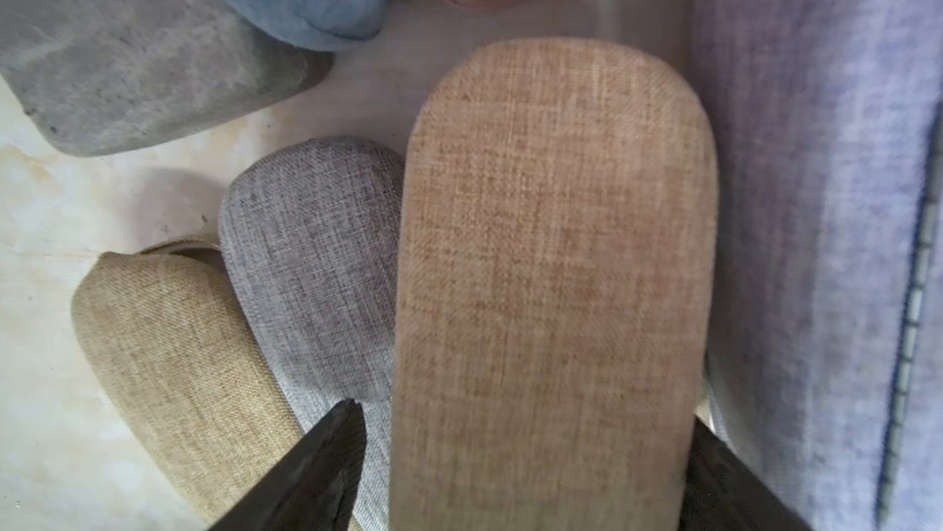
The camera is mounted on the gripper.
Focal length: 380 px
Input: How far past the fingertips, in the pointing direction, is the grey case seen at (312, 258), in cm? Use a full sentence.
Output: The forward distance from the fingertips along the approach axis to the grey case seen at (312, 258) is 1.6 centimetres.
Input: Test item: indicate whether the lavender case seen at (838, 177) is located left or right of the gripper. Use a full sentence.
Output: Relative to my fingers, the lavender case seen at (838, 177) is on my right.
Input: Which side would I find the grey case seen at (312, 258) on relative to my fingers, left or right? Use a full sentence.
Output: Relative to my fingers, the grey case seen at (312, 258) is on my left.
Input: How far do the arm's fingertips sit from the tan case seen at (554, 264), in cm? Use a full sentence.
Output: The distance from the fingertips to the tan case seen at (554, 264) is 5.1 centimetres.
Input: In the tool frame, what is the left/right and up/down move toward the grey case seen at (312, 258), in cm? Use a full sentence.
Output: To line the gripper up with the grey case seen at (312, 258) in its own frame, it should move 4.6 centimetres left and 3.7 centimetres up.
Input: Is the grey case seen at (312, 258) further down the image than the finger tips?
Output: No.
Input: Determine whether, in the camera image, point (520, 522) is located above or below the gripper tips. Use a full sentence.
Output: In the camera image, point (520, 522) is below the gripper tips.
